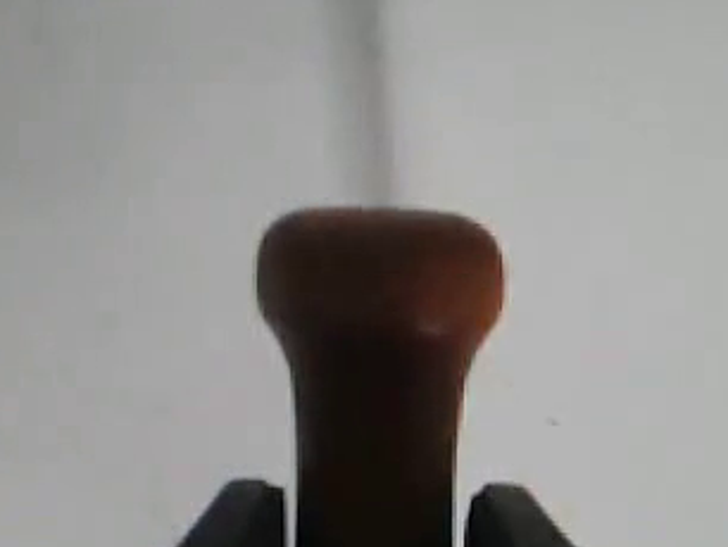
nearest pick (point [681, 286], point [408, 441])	point [408, 441]
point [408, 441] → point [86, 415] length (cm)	16.8
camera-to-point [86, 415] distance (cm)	26.4
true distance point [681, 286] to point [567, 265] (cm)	3.4
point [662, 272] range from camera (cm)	31.2
